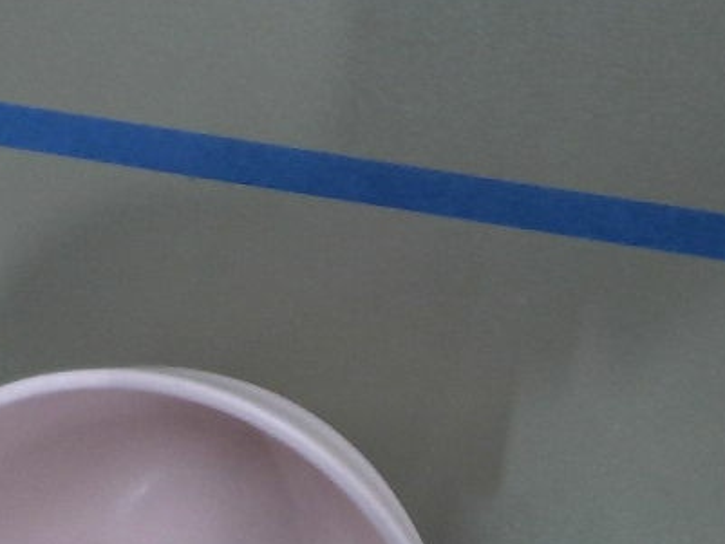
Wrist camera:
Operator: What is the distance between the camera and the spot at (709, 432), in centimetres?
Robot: 18.8 cm
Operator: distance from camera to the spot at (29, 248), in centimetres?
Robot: 19.9 cm
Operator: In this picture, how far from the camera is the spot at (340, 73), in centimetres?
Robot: 18.3 cm
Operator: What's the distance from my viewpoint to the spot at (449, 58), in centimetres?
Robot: 18.0 cm
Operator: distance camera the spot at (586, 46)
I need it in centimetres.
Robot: 17.6 cm
